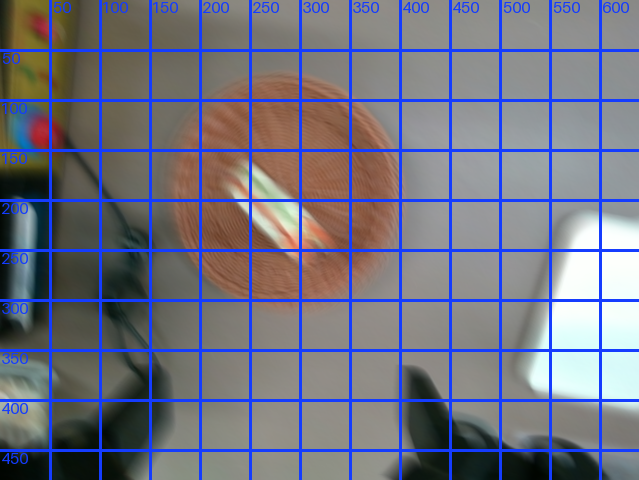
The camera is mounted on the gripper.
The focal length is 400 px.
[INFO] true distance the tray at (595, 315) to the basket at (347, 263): 367 millimeters
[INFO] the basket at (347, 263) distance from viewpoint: 544 millimeters
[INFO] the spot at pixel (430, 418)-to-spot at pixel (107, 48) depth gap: 424 millimeters
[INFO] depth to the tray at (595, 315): 571 millimeters
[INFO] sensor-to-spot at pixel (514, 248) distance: 562 millimeters
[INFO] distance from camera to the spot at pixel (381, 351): 594 millimeters
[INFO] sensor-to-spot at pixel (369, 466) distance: 626 millimeters
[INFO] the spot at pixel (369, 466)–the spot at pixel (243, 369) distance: 255 millimeters
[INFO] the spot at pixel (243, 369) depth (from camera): 606 millimeters
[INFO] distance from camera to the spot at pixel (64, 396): 625 millimeters
